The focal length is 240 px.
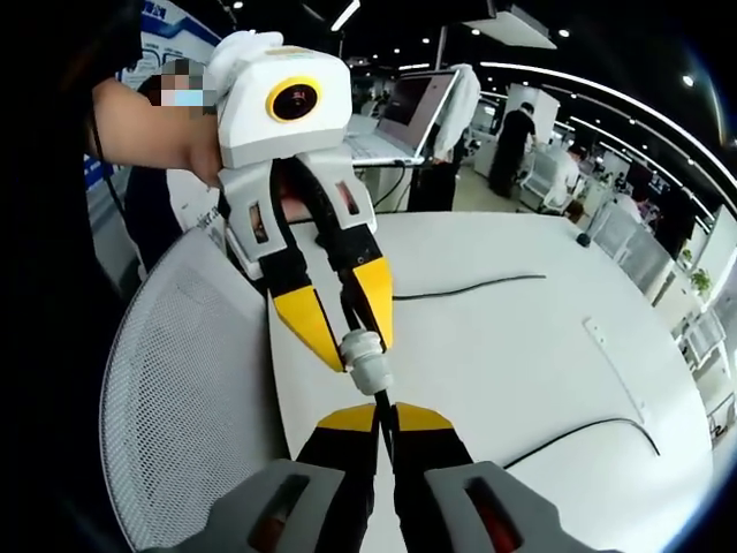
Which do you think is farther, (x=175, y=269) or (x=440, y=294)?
(x=440, y=294)

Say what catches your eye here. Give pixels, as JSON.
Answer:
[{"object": "black cable", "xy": [386, 406]}]

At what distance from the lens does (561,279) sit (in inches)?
18.94

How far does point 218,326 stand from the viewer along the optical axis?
0.25m

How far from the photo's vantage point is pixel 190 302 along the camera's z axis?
0.700ft

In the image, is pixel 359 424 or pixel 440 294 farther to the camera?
pixel 440 294

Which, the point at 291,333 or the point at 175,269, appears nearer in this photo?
the point at 175,269

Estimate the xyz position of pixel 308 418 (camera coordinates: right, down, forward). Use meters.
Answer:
(-0.078, 0.147, 0.234)

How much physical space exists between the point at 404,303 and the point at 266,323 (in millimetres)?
215

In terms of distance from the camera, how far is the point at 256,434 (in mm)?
212

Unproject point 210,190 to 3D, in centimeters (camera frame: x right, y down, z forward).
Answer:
(-50.6, -28.7, 56.5)

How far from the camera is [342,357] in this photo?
0.12m

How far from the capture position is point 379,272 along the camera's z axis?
13.6 centimetres

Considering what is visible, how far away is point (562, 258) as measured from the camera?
0.56 metres

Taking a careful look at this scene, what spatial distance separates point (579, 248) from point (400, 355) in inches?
31.52

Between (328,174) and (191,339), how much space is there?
21.9 cm

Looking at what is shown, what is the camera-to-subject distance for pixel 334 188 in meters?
0.14

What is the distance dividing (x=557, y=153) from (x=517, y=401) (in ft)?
8.67
